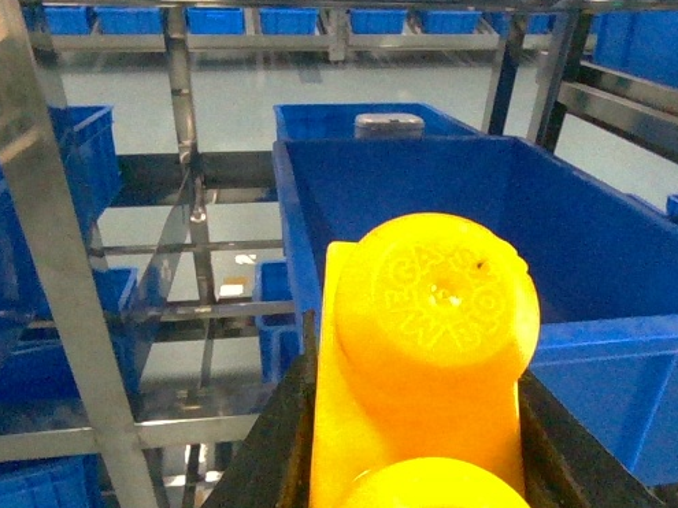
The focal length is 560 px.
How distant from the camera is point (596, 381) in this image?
371mm

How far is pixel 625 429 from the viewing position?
40.2cm

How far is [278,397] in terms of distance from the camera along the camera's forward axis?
77 mm

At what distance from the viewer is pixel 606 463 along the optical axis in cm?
6.9

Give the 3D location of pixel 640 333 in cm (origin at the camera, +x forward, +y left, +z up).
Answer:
(34.7, -19.2, -5.1)

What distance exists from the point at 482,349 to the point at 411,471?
0.056 ft

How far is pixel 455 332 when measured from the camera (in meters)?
0.068

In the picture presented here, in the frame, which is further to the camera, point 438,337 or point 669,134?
point 669,134

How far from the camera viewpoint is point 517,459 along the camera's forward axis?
0.079 meters

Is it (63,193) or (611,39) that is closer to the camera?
(63,193)

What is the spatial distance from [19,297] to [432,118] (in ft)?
2.570

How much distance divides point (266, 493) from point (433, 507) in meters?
0.019

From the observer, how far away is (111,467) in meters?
0.540

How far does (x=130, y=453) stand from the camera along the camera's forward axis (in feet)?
1.751

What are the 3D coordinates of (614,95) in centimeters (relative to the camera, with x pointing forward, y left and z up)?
(101.3, -51.1, 29.7)

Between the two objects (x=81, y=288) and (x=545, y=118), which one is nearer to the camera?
(x=81, y=288)
